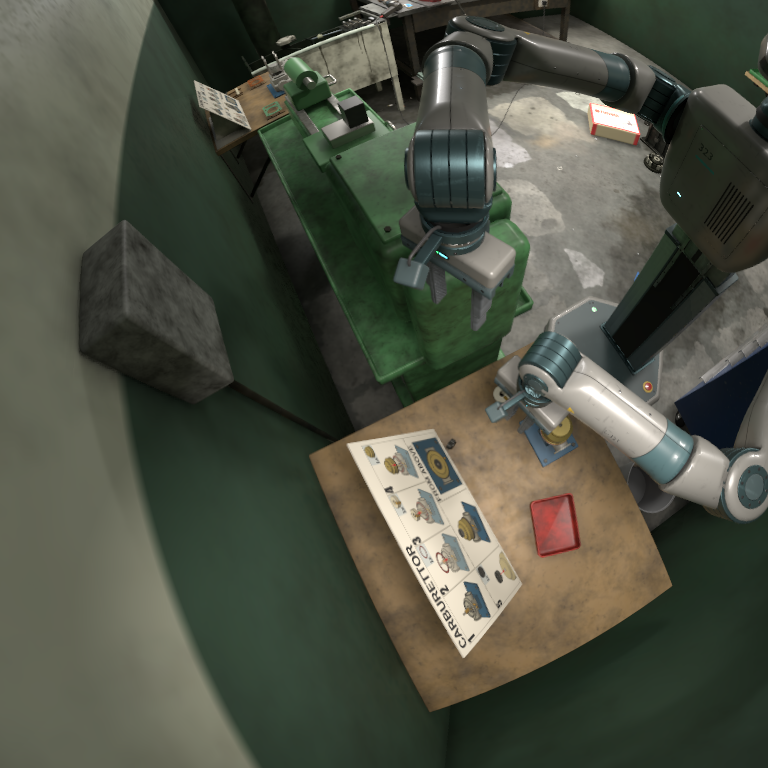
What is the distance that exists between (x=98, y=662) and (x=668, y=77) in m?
1.13

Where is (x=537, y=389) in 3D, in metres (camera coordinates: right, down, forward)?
(0.203, 0.007, 0.496)

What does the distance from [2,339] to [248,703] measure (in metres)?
0.42

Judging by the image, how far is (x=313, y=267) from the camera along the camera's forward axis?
84.98 inches

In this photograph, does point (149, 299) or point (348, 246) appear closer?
point (149, 299)

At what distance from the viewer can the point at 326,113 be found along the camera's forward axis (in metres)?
1.32

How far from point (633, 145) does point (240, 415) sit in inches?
118.35

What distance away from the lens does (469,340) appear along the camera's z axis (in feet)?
3.10

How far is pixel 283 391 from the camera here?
1.02m

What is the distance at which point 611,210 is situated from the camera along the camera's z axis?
1928mm

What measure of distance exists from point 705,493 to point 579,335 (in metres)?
1.24

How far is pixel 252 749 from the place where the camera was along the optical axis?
0.823 ft

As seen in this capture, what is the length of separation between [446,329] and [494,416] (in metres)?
0.33

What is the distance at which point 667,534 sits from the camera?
1.25 meters

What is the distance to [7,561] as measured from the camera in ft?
0.52

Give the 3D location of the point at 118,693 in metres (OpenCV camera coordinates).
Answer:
(-0.194, 0.226, 0.179)

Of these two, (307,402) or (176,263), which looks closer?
(176,263)

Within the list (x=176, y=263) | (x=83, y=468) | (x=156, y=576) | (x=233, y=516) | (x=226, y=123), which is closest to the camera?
(x=83, y=468)

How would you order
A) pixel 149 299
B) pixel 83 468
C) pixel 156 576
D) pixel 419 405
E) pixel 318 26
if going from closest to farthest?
pixel 83 468
pixel 156 576
pixel 149 299
pixel 419 405
pixel 318 26

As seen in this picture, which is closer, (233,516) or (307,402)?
(233,516)

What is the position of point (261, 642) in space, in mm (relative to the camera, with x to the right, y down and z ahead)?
(-145, 307, 385)

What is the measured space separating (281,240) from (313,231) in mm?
1095

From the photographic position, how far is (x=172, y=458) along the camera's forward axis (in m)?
0.42
